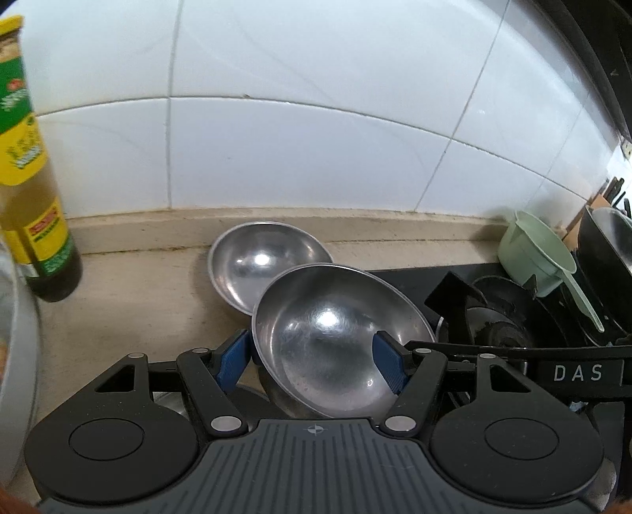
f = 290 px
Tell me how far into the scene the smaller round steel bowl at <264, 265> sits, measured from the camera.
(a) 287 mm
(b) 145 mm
a

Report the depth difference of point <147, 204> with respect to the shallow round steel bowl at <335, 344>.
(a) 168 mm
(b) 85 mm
b

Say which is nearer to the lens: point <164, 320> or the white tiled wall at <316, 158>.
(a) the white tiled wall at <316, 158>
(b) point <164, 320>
b

